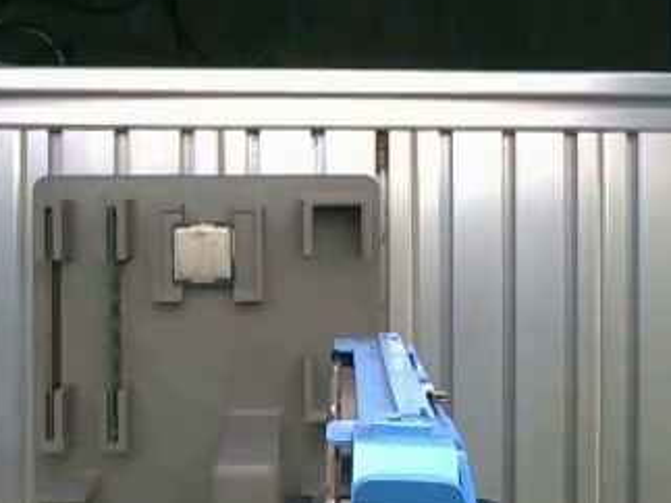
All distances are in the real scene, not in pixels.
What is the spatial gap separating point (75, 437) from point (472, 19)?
1.046 metres

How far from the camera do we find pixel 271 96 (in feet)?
1.662

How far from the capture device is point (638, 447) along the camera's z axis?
52.5 cm

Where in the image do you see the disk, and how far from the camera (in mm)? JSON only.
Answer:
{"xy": [401, 501], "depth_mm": 132}

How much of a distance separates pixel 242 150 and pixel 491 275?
17.3cm

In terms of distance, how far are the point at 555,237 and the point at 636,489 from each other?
16.9 centimetres

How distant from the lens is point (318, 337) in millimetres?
501

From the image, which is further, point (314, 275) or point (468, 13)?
point (468, 13)

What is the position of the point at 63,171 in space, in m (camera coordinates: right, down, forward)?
(-0.165, -0.049, 0.500)

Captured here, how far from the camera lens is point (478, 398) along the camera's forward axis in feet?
1.702

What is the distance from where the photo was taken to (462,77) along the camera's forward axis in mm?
506

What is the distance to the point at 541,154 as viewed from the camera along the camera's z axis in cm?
51.4

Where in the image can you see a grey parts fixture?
[215,470]

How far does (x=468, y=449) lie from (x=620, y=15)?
1.050 m

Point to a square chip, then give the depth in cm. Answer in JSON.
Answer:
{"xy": [202, 250], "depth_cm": 48.5}

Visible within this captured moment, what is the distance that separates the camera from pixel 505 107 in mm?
510

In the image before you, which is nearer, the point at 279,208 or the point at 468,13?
the point at 279,208

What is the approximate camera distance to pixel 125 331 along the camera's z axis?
495 mm

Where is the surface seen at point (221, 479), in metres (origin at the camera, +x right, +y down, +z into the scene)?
(-0.050, 0.099, 0.365)
